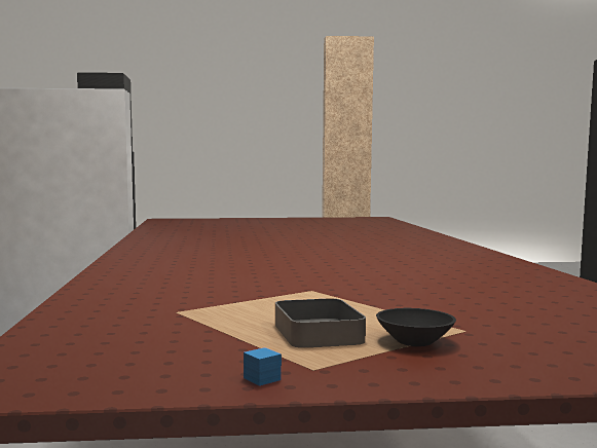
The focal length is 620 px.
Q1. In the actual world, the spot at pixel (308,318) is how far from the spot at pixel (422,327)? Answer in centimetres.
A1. 19.6

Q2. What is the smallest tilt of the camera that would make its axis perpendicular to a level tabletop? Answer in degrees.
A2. 84

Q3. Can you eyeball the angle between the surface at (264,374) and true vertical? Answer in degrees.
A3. 0

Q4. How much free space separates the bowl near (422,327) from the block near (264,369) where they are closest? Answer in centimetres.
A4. 17.2

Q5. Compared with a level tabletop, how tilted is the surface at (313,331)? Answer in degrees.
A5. 90

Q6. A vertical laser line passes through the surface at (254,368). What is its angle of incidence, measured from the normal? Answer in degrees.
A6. 90

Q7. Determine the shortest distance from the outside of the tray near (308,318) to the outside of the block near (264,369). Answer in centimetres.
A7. 9.8

